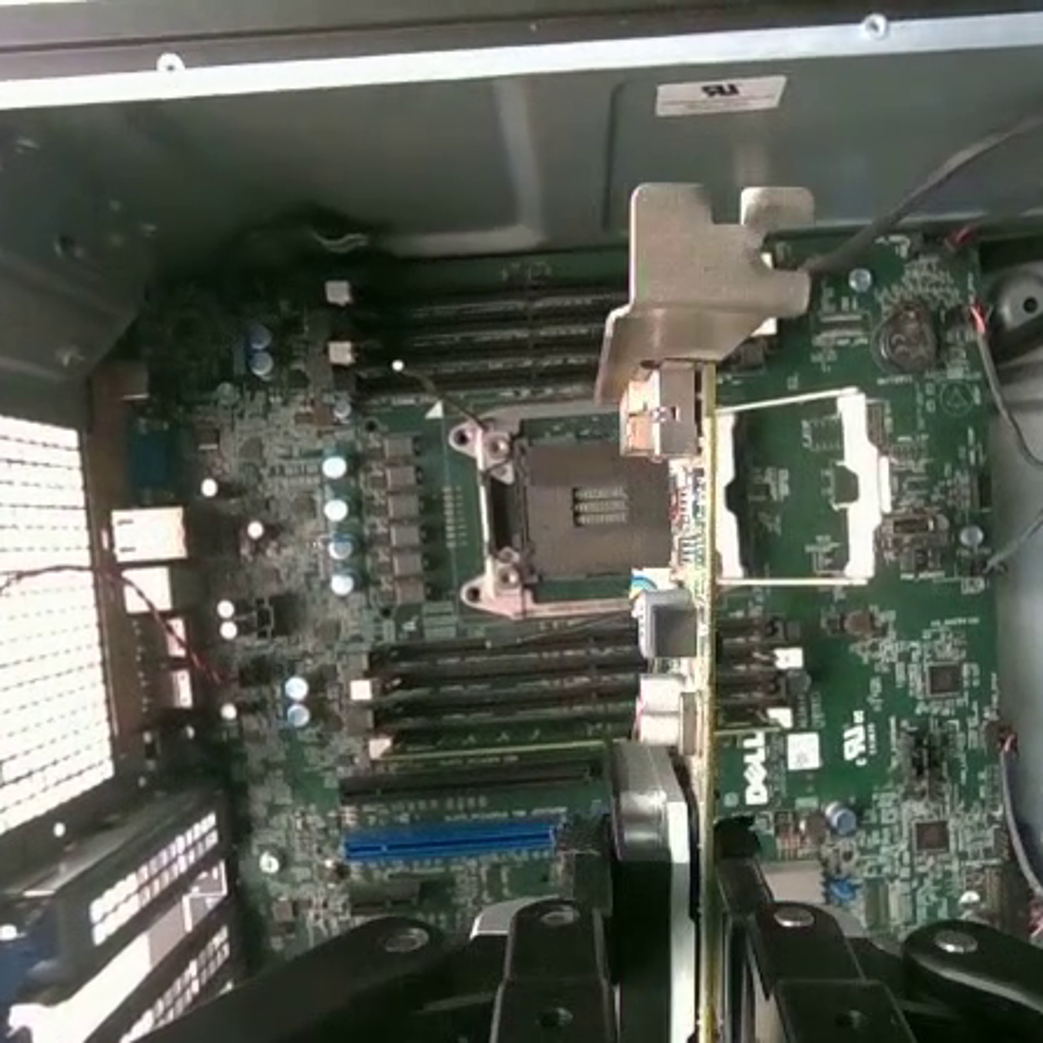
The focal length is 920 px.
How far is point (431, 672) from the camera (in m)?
0.330
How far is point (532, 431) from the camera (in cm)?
32.8
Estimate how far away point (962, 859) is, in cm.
34.1
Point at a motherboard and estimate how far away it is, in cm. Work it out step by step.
Pixel: (436, 560)
Opposite edges: (186, 610), (987, 582)
Apparent size = sqrt((987 - 186)**2 + (610 - 582)**2) = 801 px
True size ~ 28.9 cm
Distance = focal length * true size / apparent size = 920 * 28.9 / 801 = 33.2 cm
